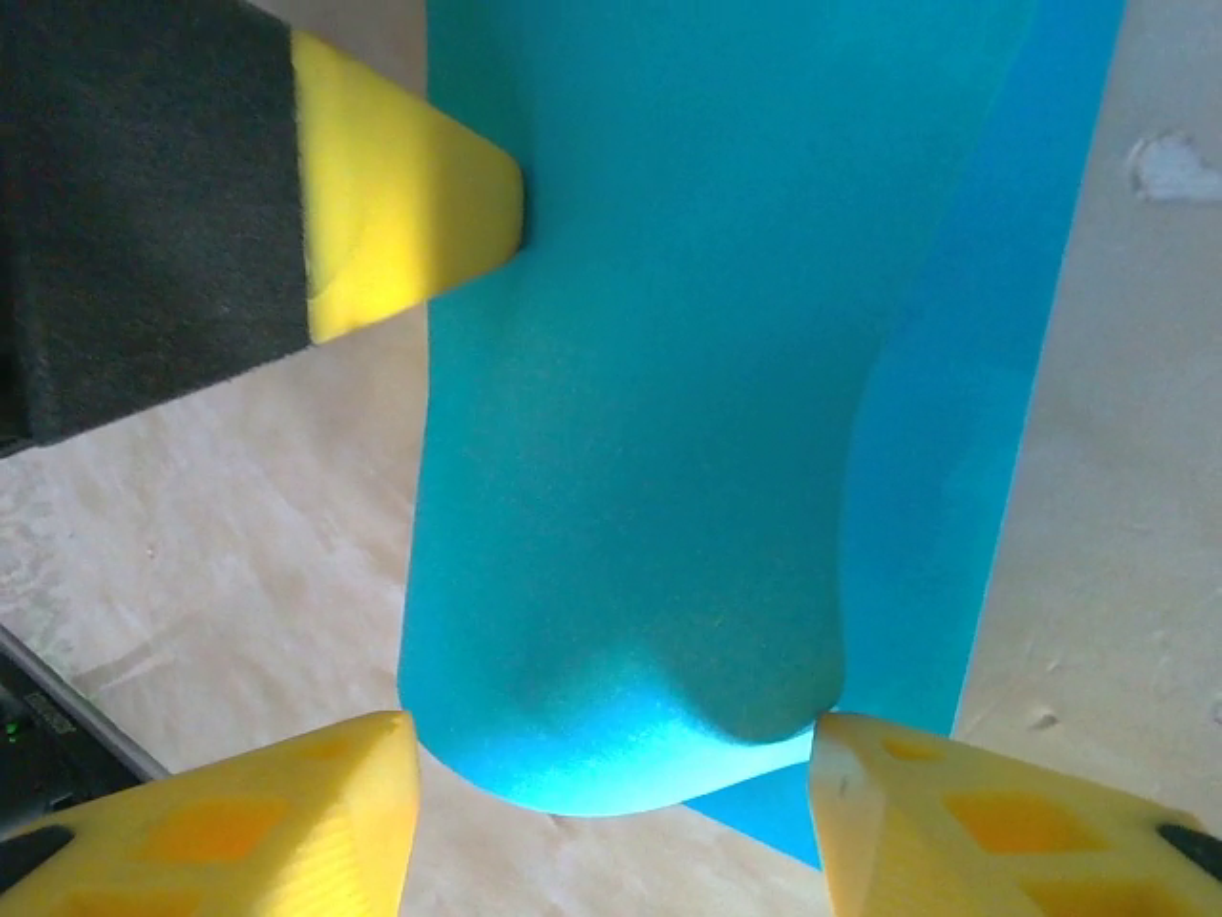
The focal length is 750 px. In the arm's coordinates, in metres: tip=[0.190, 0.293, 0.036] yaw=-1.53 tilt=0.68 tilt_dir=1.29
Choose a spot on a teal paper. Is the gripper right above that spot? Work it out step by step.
Teal paper: at (621, 640)
Spot straight below the gripper: (702, 680)
Error right in the picture ≈ -0.014 m
Error up in the picture ≈ 0.002 m
Picture right, in the arm's axes = (cos(yaw), sin(yaw)) = (cos(-1.53), sin(-1.53)) = (0.041, -0.999)
Picture up, in the arm's axes = (-sin(yaw), cos(yaw)) = (0.999, 0.041)
Move = error right · picture right + error up · picture up = -0.014 · (0.041, -0.999) + 0.002 · (0.999, 0.041) = (0.001, 0.014) m
Goal = tip + move = (0.190, 0.293) + (0.001, 0.014) = (0.191, 0.307) m
Length of the move = √(0.001² + 0.014²) = 0.014 m
Lined up (within 0.02 m)? 0.014 < 0.02, so yes
